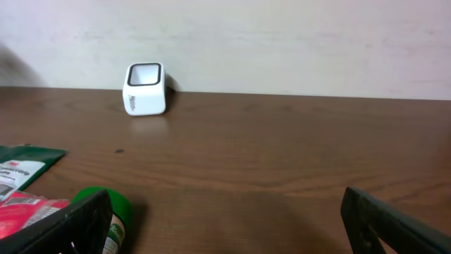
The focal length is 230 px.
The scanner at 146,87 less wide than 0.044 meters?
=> No.
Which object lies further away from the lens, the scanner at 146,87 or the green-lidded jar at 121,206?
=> The scanner.
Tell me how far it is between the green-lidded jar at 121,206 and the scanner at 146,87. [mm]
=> About 302 millimeters.
